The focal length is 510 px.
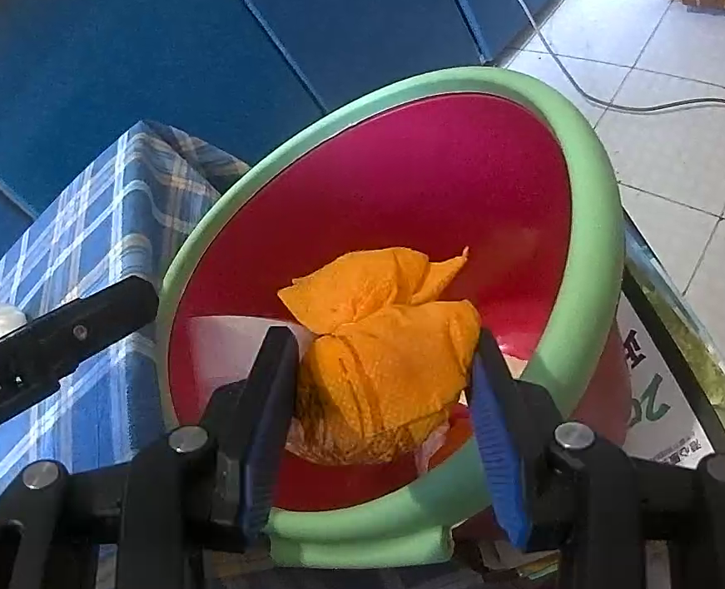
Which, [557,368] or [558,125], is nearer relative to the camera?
[557,368]

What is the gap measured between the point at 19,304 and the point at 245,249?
21.6 centimetres

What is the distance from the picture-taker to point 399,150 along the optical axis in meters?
0.307

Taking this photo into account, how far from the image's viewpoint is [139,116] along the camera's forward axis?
0.675 m

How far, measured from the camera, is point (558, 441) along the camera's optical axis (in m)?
0.077

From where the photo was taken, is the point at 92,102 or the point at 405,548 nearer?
the point at 405,548

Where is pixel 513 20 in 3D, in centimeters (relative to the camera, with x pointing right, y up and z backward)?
(35.5, 62.8, -102.5)

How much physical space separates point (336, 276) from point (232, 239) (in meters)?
0.196

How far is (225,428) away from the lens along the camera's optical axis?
8.6 centimetres

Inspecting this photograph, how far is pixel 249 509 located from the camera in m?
0.073

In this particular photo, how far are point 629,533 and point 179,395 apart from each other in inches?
8.60

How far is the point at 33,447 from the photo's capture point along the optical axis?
9.33 inches

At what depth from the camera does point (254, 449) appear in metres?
0.082

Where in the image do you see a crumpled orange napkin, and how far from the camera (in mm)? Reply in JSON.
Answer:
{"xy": [394, 358], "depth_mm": 114}

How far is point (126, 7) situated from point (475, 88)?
601 millimetres

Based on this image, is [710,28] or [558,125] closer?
[558,125]

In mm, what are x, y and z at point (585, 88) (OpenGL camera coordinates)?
(457, 407, -908)

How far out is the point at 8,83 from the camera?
533 millimetres
